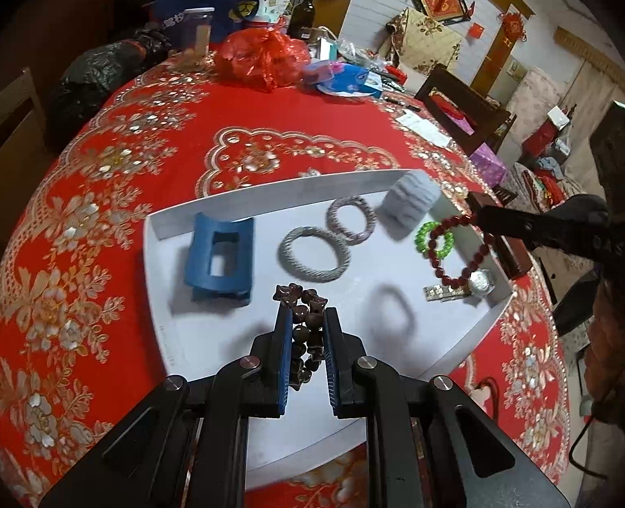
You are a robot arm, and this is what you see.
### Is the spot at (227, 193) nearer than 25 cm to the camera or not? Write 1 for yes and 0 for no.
1

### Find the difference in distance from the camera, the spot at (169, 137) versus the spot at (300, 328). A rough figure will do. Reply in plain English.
Around 16 cm deeper.

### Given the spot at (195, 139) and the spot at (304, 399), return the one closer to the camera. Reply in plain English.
I'd say the spot at (304, 399).

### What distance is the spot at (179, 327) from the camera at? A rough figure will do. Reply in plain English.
Maybe 16 cm.

